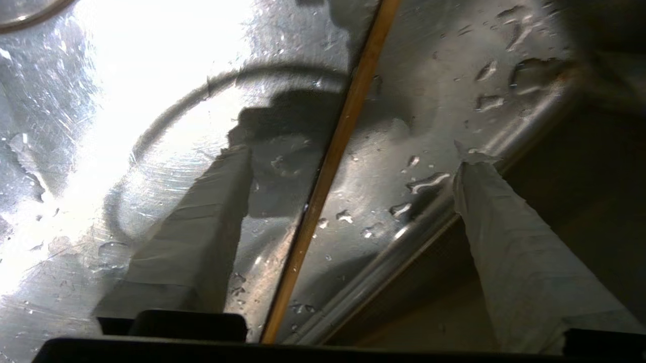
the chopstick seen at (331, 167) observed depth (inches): 6.2
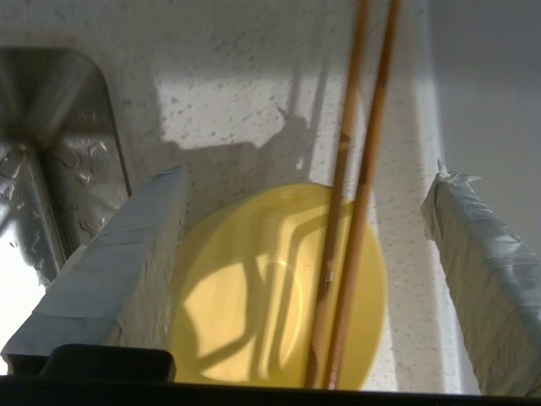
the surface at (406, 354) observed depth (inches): 10.9
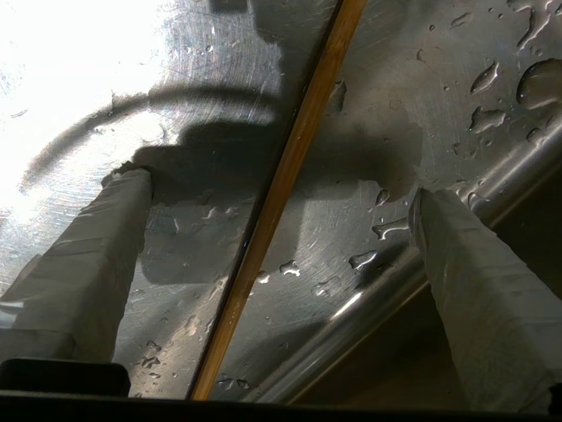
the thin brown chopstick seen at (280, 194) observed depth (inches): 5.3
